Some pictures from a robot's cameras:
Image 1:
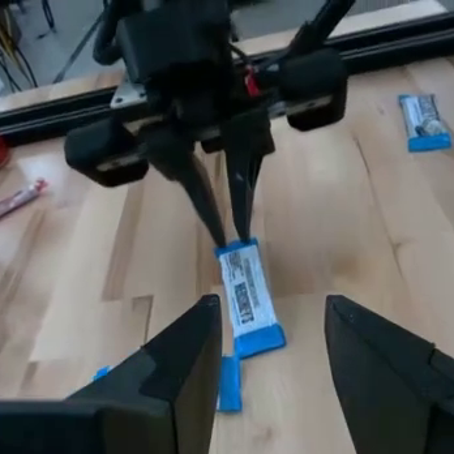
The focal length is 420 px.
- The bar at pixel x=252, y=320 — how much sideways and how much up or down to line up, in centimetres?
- left: 0.0 cm; down: 8.6 cm
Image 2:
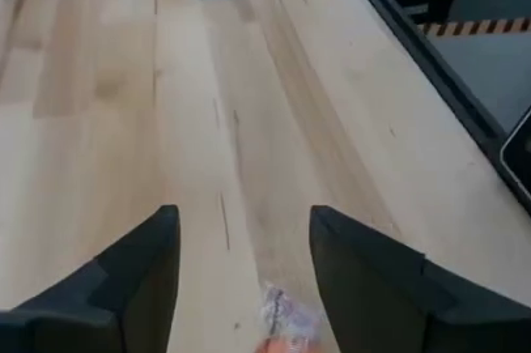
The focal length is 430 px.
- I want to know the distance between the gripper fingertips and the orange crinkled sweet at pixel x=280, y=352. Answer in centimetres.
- about 10.0 cm
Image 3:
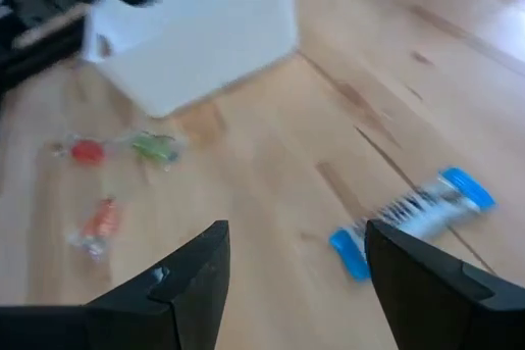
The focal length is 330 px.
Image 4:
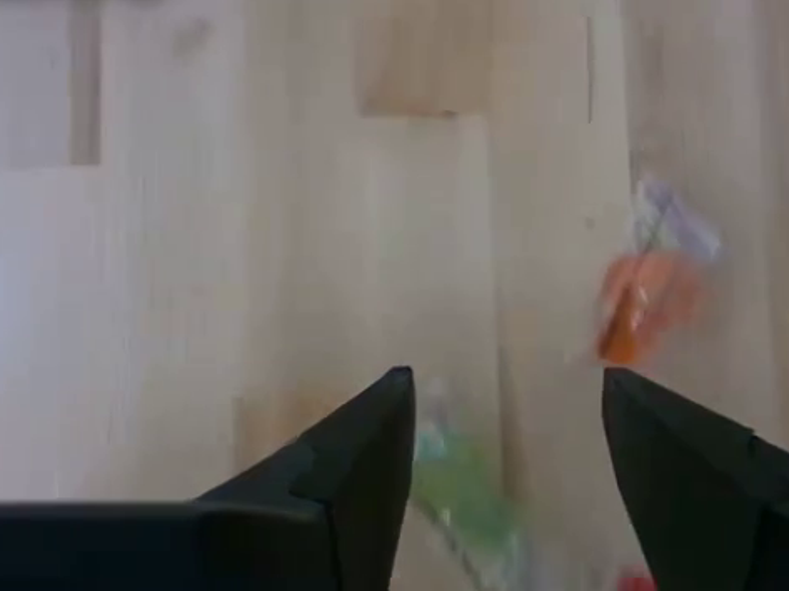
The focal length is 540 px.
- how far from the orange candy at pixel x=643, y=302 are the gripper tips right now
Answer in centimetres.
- about 7.1 cm
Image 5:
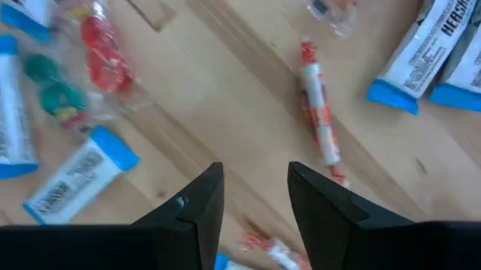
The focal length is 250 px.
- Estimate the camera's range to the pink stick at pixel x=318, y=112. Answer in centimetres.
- about 14.8 cm
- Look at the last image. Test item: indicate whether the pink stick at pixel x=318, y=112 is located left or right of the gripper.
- right
